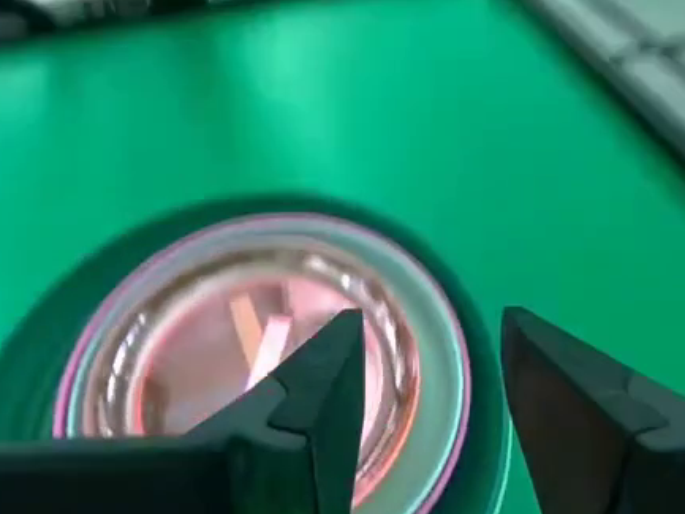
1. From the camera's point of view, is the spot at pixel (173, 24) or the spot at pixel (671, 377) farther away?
spot at pixel (173, 24)
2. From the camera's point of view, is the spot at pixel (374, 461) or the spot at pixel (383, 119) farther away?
spot at pixel (383, 119)
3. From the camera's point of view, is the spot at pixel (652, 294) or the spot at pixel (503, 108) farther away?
spot at pixel (503, 108)
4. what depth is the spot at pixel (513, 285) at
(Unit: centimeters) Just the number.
32
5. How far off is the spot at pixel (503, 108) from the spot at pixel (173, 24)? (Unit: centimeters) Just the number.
38
